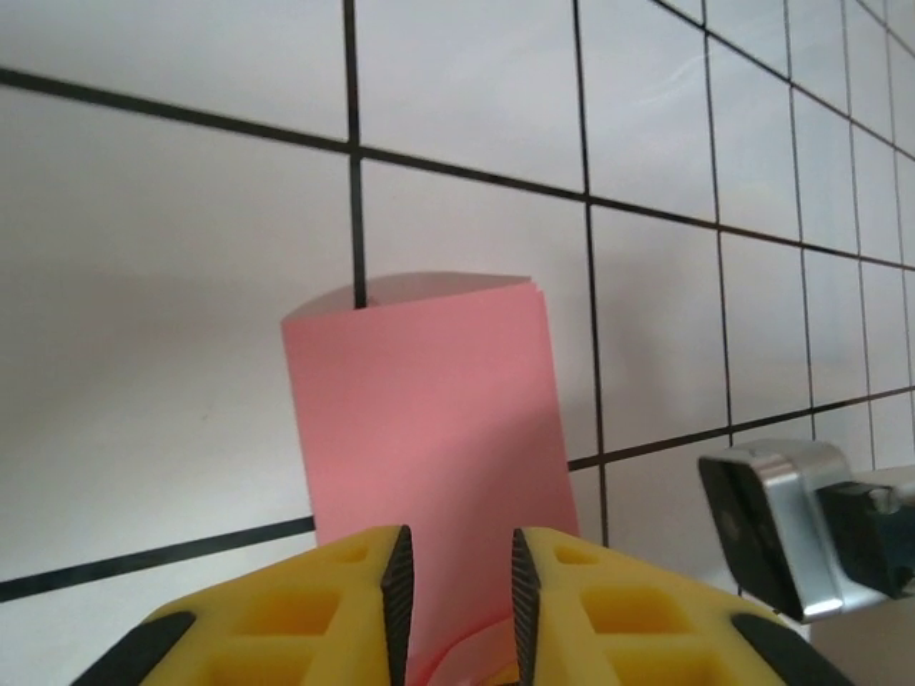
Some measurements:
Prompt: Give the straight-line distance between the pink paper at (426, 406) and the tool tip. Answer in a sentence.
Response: From the fingertips, the distance to the pink paper at (426, 406) comes to 0.077 metres.

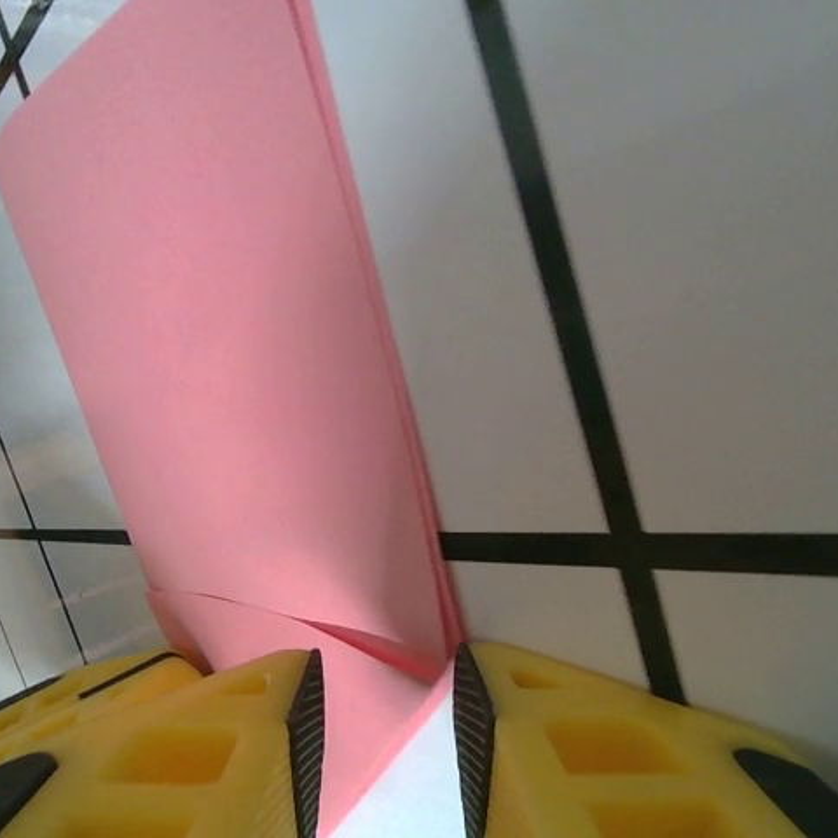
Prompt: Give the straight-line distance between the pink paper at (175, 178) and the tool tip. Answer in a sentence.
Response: From the fingertips, the distance to the pink paper at (175, 178) comes to 0.081 metres.

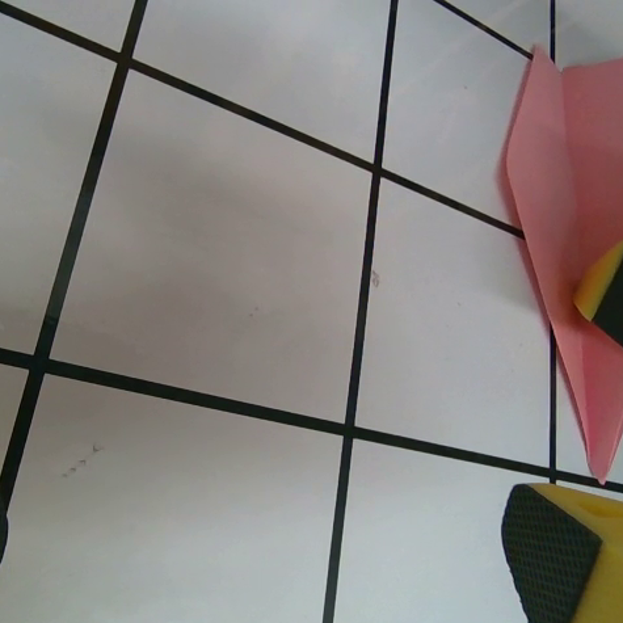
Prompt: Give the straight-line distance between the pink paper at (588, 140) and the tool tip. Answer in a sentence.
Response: From the fingertips, the distance to the pink paper at (588, 140) comes to 0.262 metres.

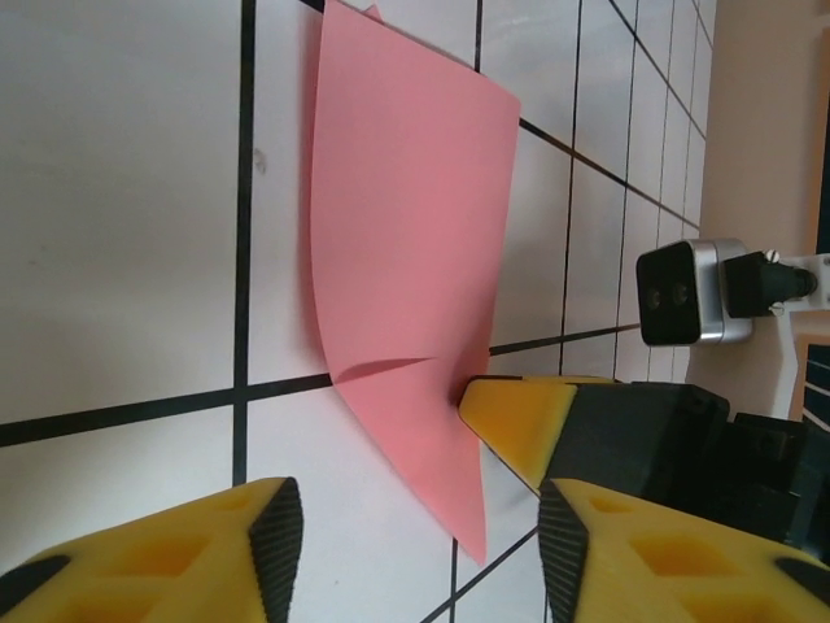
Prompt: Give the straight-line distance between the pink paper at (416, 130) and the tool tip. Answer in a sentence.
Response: From the fingertips, the distance to the pink paper at (416, 130) comes to 0.120 metres.

